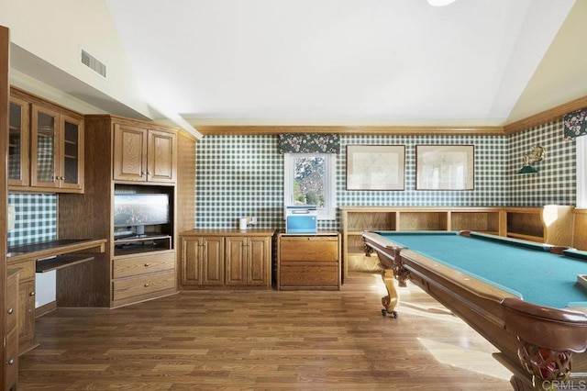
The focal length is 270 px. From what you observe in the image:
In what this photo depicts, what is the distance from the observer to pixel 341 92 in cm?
400

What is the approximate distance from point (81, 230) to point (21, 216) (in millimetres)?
566

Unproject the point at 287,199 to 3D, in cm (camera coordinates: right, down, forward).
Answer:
(-10, 7, 453)

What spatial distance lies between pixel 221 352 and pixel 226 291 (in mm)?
1612

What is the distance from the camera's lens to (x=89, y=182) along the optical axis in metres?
3.30

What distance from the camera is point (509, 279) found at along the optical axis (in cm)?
148

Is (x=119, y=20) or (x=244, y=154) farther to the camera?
(x=244, y=154)

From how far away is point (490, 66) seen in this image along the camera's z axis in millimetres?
3627

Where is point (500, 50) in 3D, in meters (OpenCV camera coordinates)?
(2.65, -1.85, 3.43)

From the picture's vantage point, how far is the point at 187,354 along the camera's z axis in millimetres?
2297

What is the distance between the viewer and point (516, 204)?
431 cm

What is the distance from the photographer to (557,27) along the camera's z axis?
10.2 feet

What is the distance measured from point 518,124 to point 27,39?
5.91m

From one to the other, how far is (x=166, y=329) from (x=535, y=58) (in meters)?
5.49

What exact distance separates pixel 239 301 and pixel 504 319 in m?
3.02

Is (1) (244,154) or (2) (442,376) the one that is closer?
(2) (442,376)

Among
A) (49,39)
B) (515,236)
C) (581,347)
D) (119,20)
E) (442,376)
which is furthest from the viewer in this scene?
(515,236)

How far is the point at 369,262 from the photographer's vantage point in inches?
174

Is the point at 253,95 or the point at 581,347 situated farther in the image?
the point at 253,95

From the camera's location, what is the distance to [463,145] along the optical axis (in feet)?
14.8

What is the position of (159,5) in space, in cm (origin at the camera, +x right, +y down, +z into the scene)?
(-149, -210, 298)

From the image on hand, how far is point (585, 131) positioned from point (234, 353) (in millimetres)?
4528

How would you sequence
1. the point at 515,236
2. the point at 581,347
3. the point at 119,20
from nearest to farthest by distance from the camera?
the point at 581,347
the point at 119,20
the point at 515,236
